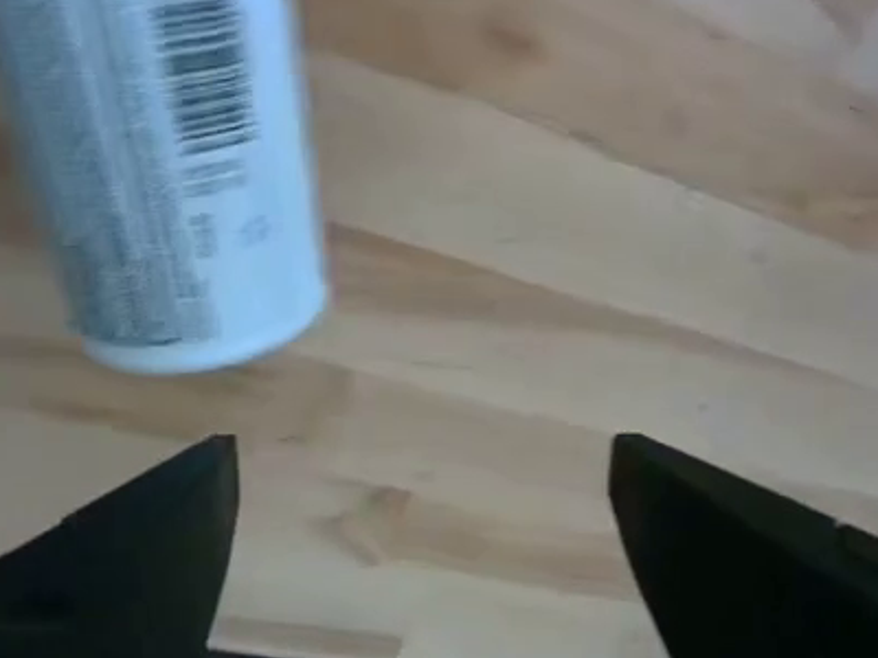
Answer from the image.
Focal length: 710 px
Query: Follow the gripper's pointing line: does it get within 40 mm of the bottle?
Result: no
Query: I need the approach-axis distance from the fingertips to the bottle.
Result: 31 mm
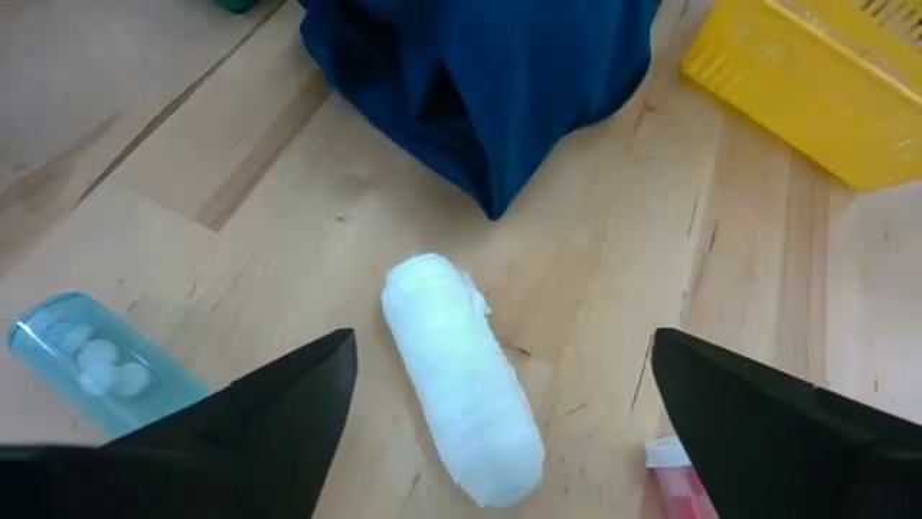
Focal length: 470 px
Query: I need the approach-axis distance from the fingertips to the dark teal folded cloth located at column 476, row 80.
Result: 67 mm
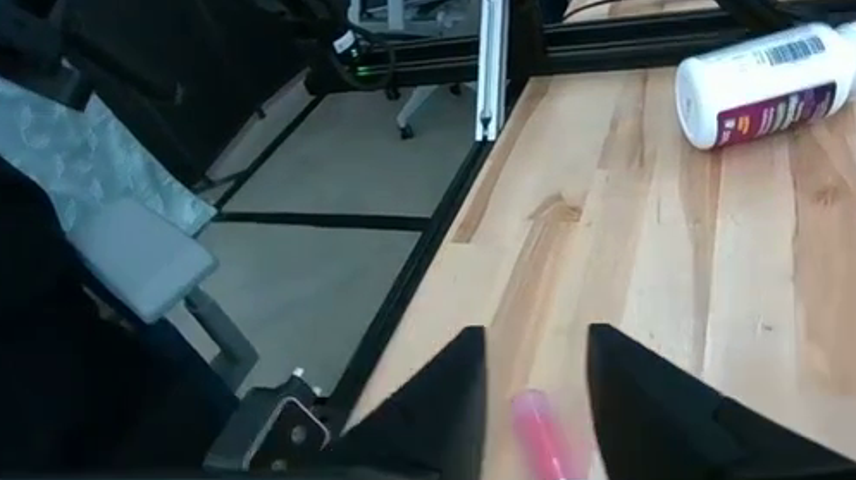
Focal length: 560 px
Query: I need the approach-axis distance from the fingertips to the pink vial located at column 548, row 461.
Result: 112 mm
